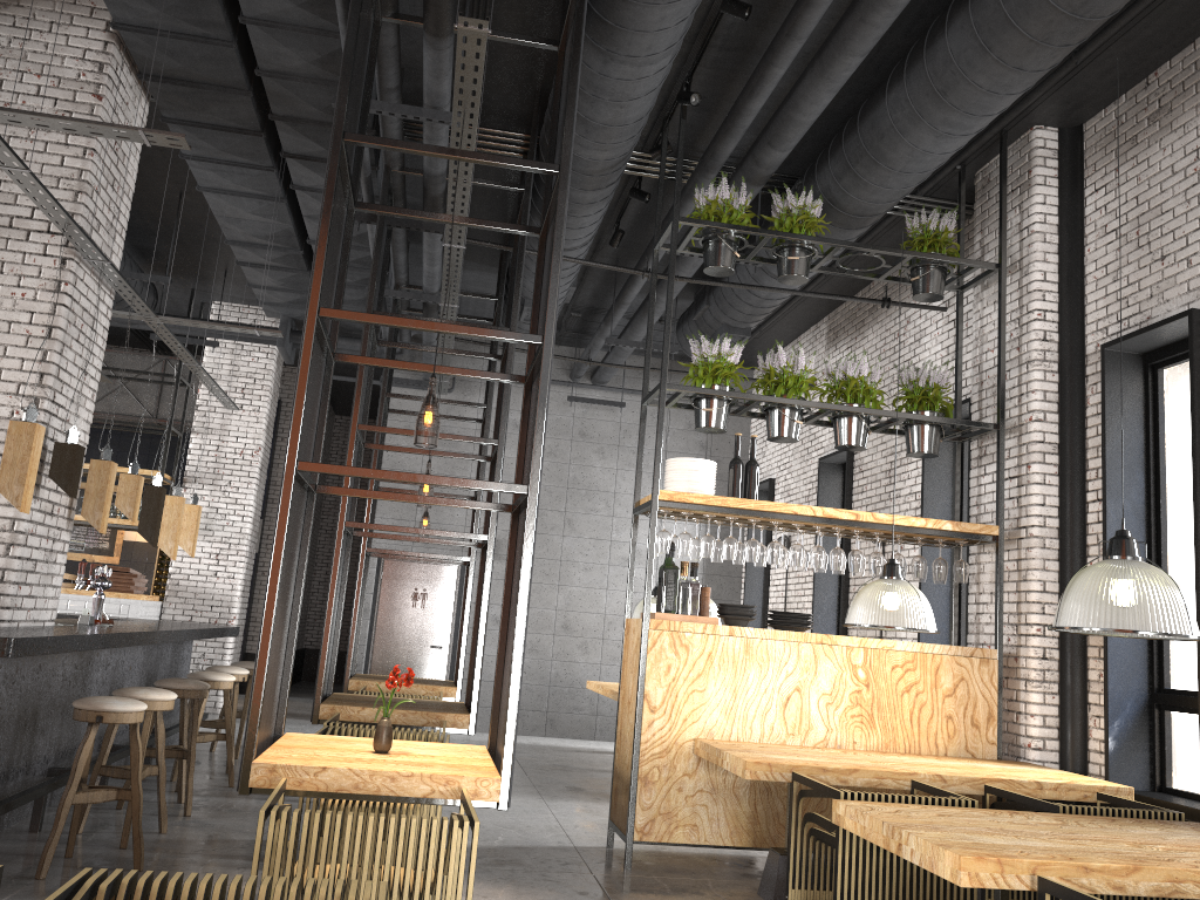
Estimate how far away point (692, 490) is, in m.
6.727
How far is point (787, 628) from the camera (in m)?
6.663
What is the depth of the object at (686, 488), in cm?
675.3
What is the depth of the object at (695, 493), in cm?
674.5
